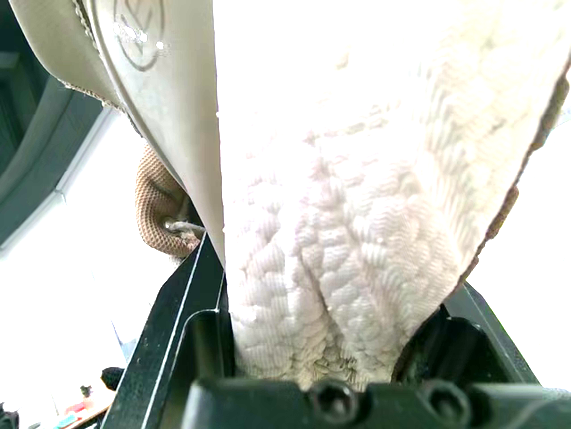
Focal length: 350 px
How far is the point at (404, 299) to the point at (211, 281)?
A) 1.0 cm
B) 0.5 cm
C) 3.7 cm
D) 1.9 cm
C)
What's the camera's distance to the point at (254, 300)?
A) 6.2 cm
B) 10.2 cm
A)
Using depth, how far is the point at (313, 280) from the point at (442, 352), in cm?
2.9 cm
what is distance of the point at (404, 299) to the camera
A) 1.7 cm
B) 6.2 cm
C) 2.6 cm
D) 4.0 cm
B)
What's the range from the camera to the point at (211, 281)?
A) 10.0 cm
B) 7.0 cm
B)
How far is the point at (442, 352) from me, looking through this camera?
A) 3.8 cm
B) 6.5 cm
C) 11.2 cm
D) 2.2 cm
B)
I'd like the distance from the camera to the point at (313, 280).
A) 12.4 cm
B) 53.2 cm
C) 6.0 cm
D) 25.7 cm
C)
